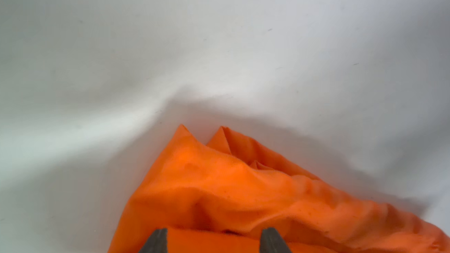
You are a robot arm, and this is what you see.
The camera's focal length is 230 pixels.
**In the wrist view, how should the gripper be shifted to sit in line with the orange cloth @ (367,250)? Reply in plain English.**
Roughly 13 cm to the right and 11 cm down.

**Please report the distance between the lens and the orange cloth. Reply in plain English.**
20 cm or so.

